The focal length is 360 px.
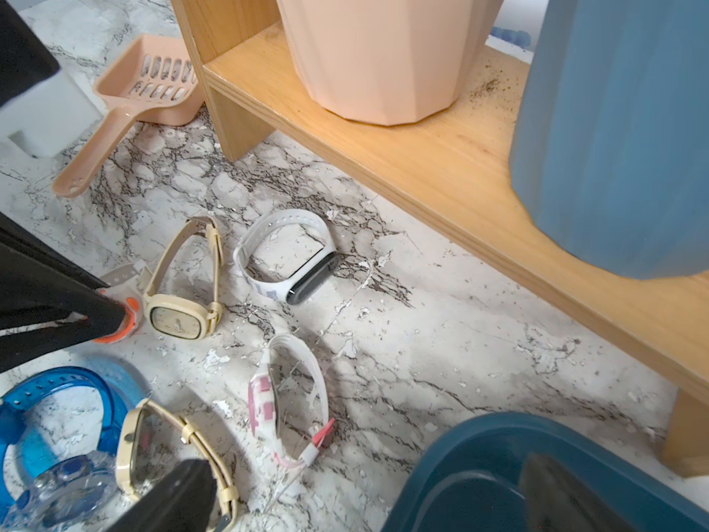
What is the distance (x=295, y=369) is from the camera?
214 mm

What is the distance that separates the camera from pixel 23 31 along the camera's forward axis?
11.2 centimetres

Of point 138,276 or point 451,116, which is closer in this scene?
point 451,116

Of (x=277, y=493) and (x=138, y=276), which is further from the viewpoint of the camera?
(x=138, y=276)

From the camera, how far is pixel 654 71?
97 mm

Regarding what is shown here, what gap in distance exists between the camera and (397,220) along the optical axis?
0.896 feet

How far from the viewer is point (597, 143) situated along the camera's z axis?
121 millimetres

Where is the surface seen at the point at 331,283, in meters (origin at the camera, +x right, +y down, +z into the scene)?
(-0.016, 0.012, 0.245)

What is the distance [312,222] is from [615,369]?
217 mm

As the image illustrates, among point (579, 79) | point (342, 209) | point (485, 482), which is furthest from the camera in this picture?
point (342, 209)

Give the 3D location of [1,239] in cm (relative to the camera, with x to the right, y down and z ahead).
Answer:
(-15.2, -1.0, 15.4)

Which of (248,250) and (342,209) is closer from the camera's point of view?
(248,250)

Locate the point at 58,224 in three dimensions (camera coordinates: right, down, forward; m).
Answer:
(-0.219, -0.028, 0.264)

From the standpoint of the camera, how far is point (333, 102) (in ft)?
0.651

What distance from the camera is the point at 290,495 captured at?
7.11 inches

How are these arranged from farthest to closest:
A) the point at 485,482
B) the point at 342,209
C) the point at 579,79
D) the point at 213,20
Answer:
the point at 342,209, the point at 213,20, the point at 485,482, the point at 579,79

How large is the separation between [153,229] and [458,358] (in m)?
0.233

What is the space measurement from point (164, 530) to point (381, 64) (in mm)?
178

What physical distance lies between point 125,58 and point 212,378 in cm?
30.4

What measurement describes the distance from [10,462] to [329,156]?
23.1cm

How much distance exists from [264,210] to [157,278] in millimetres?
91

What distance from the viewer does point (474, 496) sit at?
173 millimetres

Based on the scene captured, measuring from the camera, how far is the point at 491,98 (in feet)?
0.741
